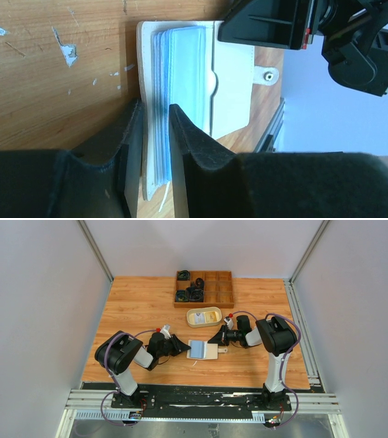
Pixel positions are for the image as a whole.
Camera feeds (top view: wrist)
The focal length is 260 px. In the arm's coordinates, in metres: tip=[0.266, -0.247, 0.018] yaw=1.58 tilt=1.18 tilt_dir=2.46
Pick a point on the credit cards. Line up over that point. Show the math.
Credit cards: at (181, 66)
Spot straight below the gripper: (150, 106)
Gap right in the image ≈ 0.028 m
Gap up in the image ≈ 0.023 m
Image right, in the arm's axes = (cos(yaw), sin(yaw)) = (cos(1.58), sin(1.58)) = (-0.009, 1.000)
Image up, in the arm's axes = (-sin(yaw), cos(yaw)) = (-1.000, -0.009)
Move = gap right × image right + gap up × image up = 0.028 × (-0.009, 1.000) + 0.023 × (-1.000, -0.009) = (-0.023, 0.028) m
New position = tip + move = (0.266, -0.247) + (-0.023, 0.028) = (0.243, -0.219) m
Length of the move = √((-0.023)² + 0.028²) = 0.036 m
Lined up already (within 0.02 m)? 0.036 ≥ 0.02, so no
